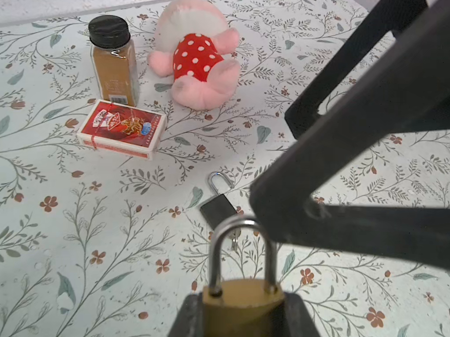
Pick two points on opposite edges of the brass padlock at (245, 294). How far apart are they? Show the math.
True span ≈ 2.4 cm
Edge pixels: (202, 294), (283, 294)
Span in pixels = 283 − 202 = 81 px
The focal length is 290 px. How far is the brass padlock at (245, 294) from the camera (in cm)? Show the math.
Distance = focal length × true span ÷ span in pixels = 290 × 2.4 ÷ 81 = 8.6 cm
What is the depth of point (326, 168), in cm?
6.7
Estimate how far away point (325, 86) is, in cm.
14.0
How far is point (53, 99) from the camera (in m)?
0.393
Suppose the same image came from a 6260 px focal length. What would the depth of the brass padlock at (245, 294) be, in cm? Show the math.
Distance = focal length × true span ÷ span in pixels = 6260 × 2.4 ÷ 81 = 185.5 cm
